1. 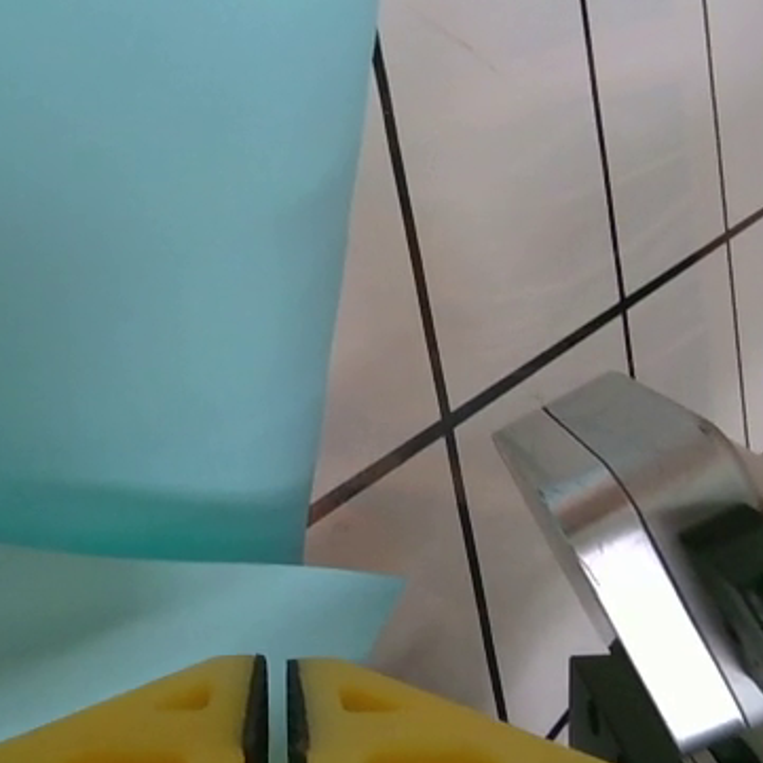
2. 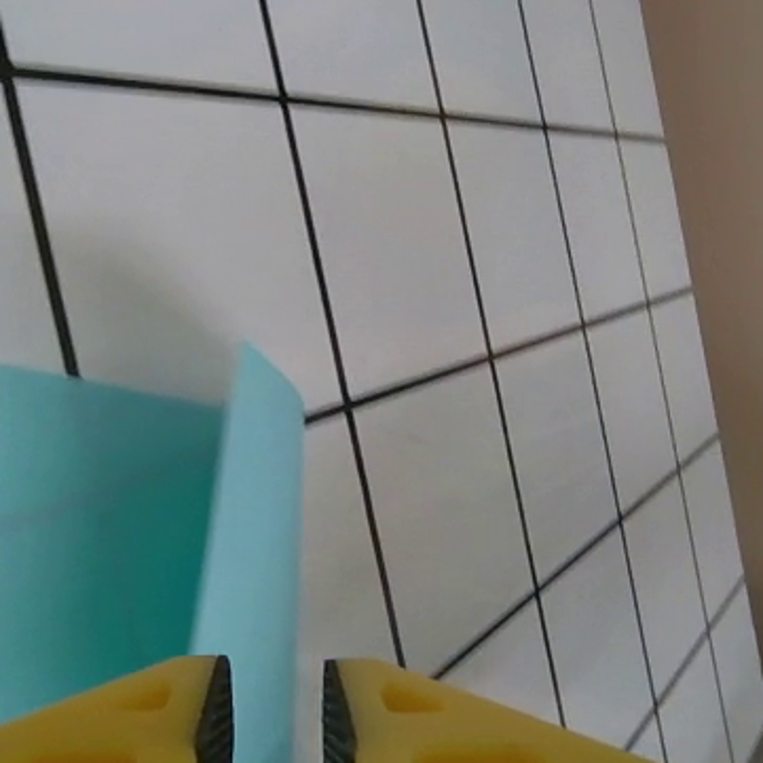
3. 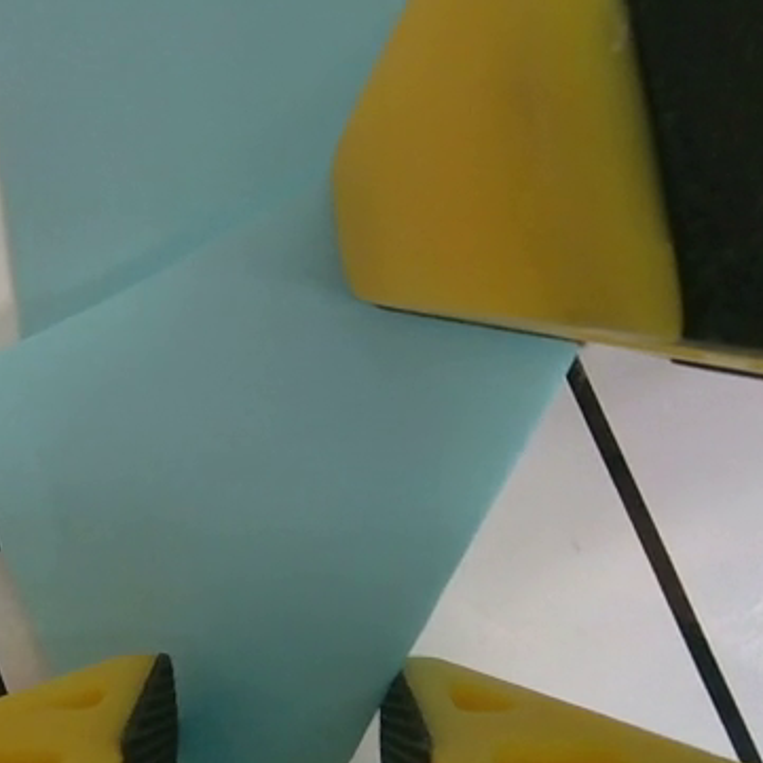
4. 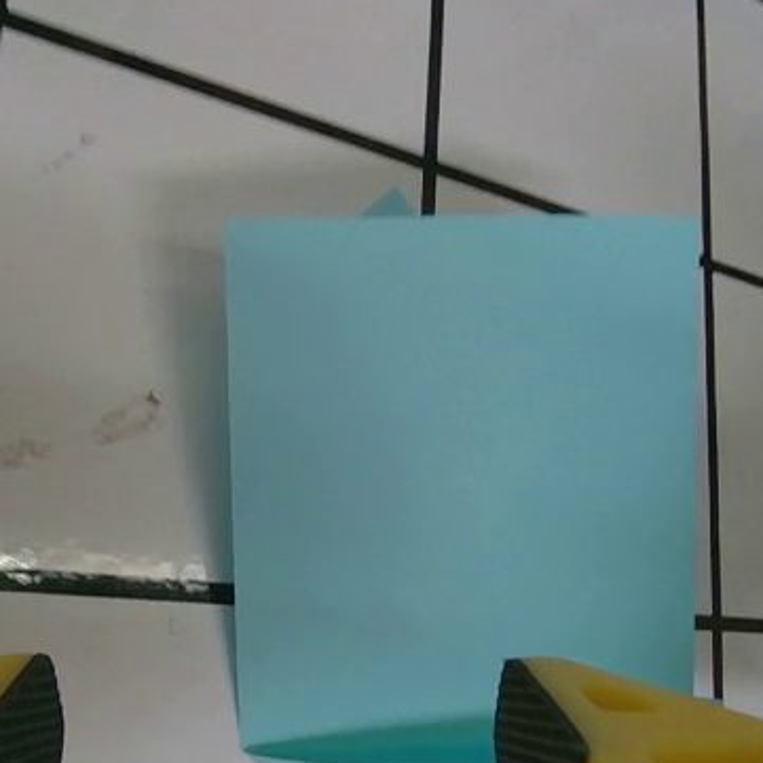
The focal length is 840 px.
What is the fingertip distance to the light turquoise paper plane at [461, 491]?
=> It measures 2.9 inches.
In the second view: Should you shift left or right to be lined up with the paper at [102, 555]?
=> Left for the paper at [102, 555].
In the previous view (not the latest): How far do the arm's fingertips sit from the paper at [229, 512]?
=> About 1.1 inches from the paper at [229, 512].
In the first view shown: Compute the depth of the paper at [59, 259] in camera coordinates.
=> About 4.8 inches.
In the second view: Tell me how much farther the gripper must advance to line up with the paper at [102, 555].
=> The paper at [102, 555]: 3.5 inches.
